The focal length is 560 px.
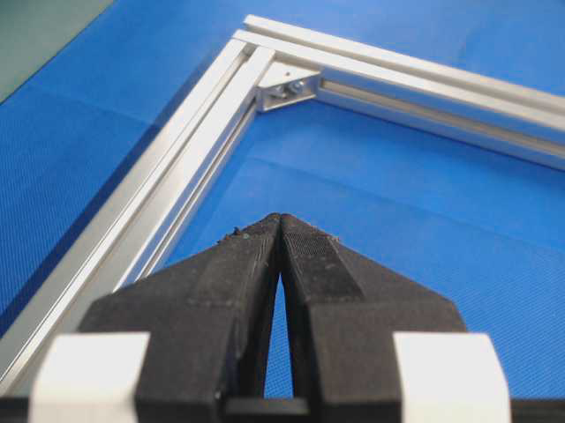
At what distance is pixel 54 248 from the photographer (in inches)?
10.56

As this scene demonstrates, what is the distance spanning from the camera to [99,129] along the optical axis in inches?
12.66

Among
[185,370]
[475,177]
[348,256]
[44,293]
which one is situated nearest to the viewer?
[185,370]

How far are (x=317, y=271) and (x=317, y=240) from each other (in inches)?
1.05

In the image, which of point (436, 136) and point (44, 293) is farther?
point (436, 136)

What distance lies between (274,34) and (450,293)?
0.193 m

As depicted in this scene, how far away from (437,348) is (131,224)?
0.207m

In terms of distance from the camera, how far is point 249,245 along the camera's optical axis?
0.371ft

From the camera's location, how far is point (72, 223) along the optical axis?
27.9cm

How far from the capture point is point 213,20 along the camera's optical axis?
15.70 inches

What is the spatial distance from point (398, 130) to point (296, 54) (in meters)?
0.077

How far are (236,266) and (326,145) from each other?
0.238 meters

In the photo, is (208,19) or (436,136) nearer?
(436,136)

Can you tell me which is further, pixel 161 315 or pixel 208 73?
pixel 208 73

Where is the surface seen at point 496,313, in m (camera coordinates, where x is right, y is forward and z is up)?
(0.104, 0.260, -0.049)

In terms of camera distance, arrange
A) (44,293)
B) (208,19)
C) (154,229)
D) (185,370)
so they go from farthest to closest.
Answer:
(208,19) → (154,229) → (44,293) → (185,370)

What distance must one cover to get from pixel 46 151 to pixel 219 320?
27.0cm

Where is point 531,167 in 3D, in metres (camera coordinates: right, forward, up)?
(0.150, 0.326, 0.023)

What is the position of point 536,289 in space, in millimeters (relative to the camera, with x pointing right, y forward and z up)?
(127, 271, -40)

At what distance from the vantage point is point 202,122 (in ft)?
0.986

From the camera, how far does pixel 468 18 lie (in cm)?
42.0

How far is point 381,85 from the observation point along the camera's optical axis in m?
0.330

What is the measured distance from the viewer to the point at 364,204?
298 mm
